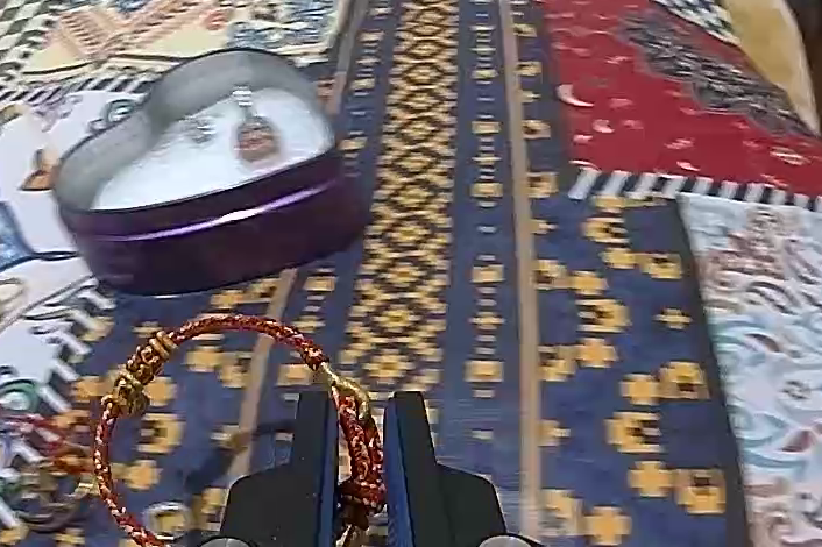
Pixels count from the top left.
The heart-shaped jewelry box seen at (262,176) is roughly 8.9 cm across.
